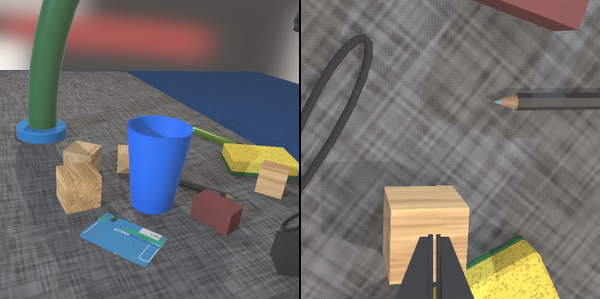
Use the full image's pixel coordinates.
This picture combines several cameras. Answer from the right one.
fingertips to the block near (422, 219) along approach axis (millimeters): 82
